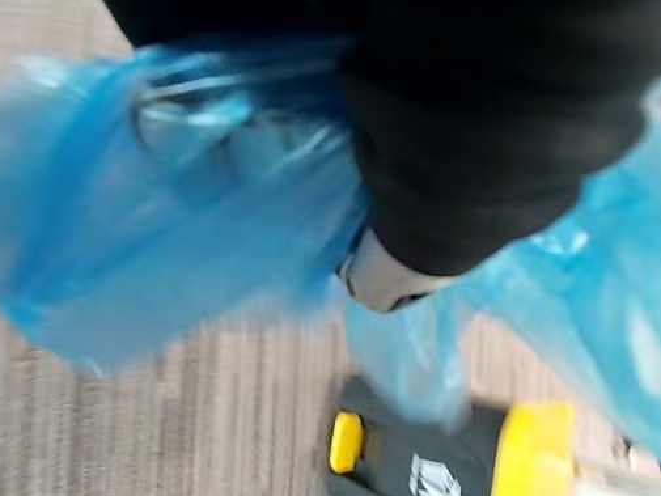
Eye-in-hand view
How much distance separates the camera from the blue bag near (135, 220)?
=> 9.5 centimeters
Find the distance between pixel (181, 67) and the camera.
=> 7.9 centimeters
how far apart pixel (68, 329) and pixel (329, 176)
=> 8.3 centimeters
